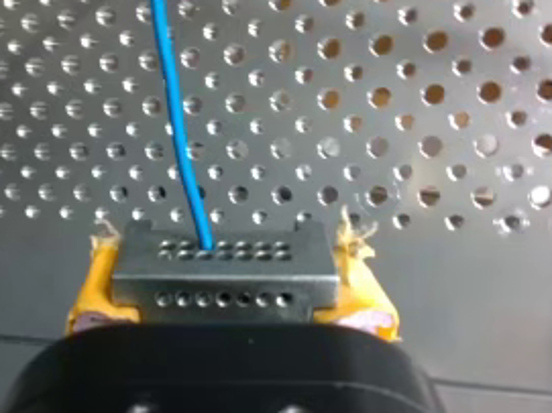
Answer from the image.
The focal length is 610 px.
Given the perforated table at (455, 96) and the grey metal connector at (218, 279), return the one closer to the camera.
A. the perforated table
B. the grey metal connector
B
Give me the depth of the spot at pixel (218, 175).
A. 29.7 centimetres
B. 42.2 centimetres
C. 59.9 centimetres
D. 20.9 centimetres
A
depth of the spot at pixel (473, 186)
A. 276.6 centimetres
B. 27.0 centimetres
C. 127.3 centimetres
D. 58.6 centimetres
B
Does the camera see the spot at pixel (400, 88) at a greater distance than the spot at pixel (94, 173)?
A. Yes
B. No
B
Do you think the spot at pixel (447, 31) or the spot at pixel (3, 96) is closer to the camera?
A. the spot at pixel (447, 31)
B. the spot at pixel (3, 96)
A
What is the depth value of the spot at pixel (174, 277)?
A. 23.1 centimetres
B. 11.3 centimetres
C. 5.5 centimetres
B
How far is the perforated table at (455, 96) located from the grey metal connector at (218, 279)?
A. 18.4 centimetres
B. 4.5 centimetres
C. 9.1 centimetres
A
